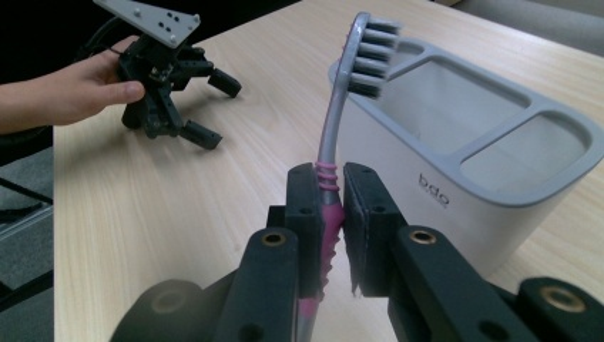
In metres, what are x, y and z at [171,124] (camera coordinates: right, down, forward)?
(-0.133, -0.047, 0.317)

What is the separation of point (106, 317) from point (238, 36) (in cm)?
46.4

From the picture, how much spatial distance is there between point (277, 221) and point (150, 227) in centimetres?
25.7

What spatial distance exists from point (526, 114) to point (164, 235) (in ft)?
0.946

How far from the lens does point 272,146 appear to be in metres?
0.343

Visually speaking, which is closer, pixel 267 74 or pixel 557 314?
pixel 557 314

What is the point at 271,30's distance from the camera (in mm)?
534

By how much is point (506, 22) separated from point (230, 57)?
1669 mm

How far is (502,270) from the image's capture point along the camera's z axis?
0.720 ft

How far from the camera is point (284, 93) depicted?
15.96 inches

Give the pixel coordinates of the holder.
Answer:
[463,143]

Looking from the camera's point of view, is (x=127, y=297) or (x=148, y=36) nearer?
(x=127, y=297)

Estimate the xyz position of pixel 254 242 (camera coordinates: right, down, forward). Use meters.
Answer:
(-0.010, 0.016, 0.068)

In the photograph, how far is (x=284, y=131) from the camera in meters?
0.355

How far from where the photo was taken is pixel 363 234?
0.077 meters

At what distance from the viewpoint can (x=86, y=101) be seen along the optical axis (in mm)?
306

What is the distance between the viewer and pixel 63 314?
0.251m

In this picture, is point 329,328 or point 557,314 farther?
point 329,328
